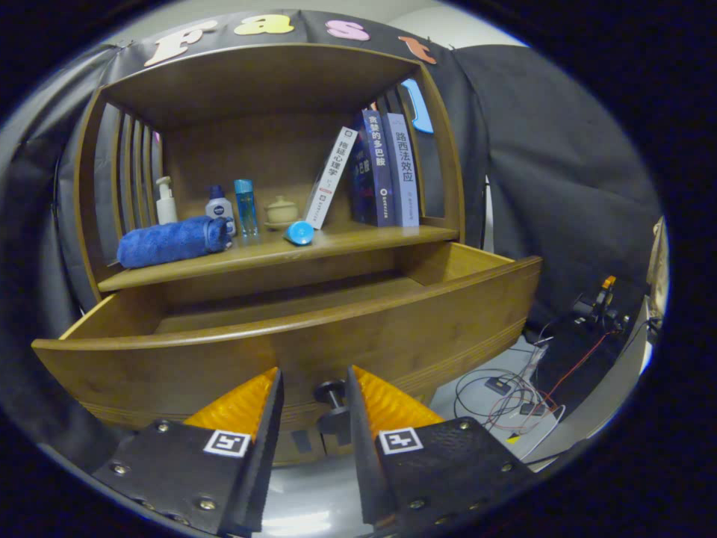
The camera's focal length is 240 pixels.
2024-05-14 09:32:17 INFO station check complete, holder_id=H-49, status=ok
Tell me which of the towel at (174,240) and the cabinet at (275,149) sits nearer to the lens.
towel
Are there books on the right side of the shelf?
Yes, there are books standing on the right side of the shelf.
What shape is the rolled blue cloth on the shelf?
It is roughly a cylinder lying on its side.
So how far away from us is the countertop at (282,254) in this picture, in meters? Leave out the unit.
0.274
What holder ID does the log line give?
H-49
Is it more than 1.7 m from the camera to pixel (421,143)?
no
depth of the spot at (282,211)
(in meters) Leave out the unit.
0.486
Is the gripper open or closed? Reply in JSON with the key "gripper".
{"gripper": "open"}
